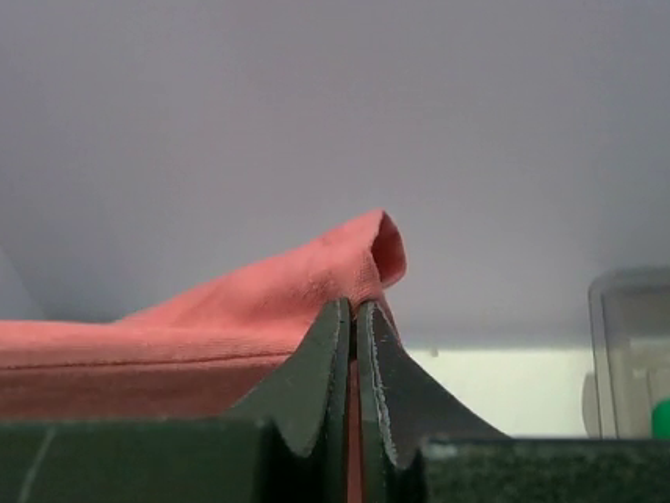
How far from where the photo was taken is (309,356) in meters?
0.11

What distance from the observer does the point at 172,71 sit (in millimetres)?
720

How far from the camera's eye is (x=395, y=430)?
0.08m

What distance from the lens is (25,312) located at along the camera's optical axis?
1.06m

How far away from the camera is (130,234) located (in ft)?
2.95

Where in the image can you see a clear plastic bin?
(614, 342)

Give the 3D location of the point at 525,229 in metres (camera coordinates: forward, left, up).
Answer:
(0.719, -0.225, 0.026)

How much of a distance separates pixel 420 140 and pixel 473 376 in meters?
0.31

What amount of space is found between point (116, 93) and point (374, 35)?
33.6 cm

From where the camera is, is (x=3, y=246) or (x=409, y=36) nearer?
(x=409, y=36)

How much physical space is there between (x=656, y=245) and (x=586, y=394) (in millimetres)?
191

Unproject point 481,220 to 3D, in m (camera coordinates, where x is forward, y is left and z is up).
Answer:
(0.727, -0.174, 0.037)

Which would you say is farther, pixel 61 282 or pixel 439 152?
pixel 61 282

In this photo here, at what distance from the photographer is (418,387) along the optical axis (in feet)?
0.31

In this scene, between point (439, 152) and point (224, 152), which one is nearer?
point (439, 152)

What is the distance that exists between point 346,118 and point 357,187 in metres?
0.09

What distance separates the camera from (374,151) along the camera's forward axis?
0.71 meters

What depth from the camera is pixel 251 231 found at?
0.83m
